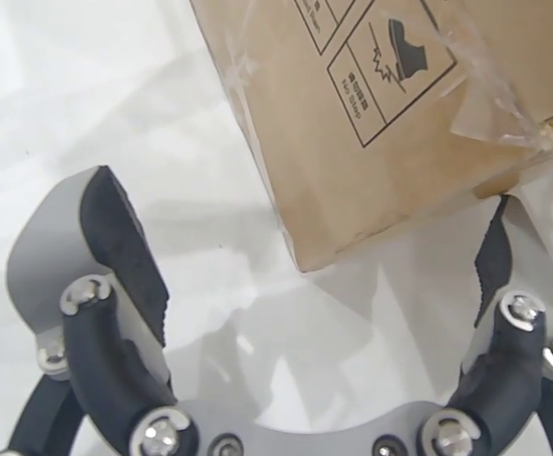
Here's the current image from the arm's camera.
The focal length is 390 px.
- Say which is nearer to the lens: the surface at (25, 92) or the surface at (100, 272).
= surface at (100, 272)
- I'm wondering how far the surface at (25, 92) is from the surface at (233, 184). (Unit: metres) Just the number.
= 0.119
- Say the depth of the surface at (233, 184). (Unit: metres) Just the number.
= 0.222
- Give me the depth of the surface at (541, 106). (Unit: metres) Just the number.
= 0.073
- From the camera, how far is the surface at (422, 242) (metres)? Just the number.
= 0.247
